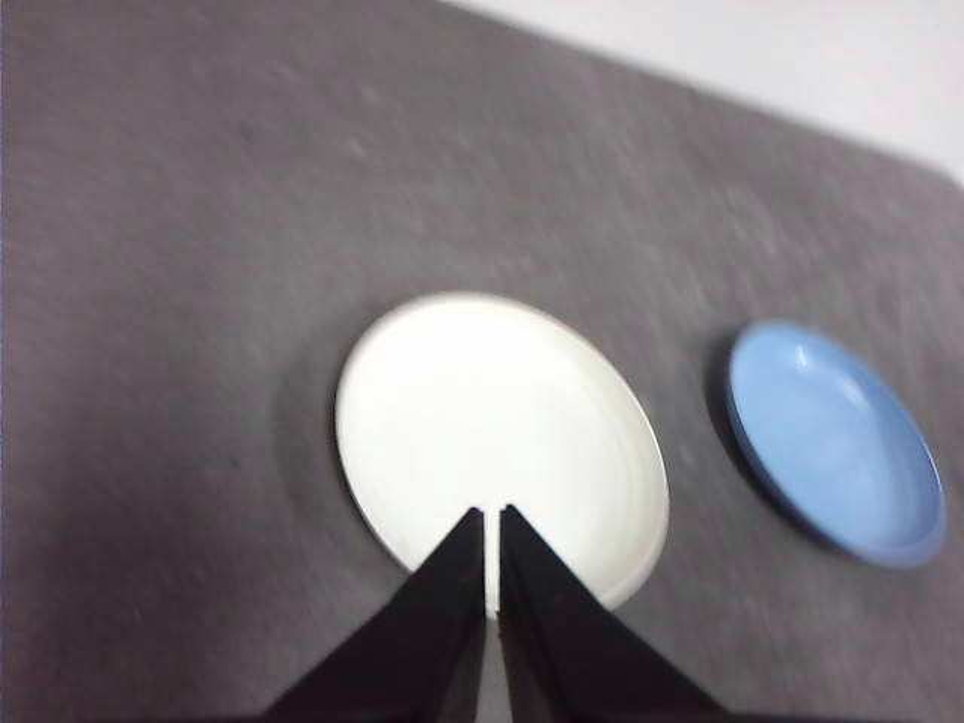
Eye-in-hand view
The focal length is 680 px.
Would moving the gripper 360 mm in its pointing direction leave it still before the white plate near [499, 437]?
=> No.
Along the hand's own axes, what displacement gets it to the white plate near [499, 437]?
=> Right by 2 mm, down by 115 mm and forward by 263 mm.
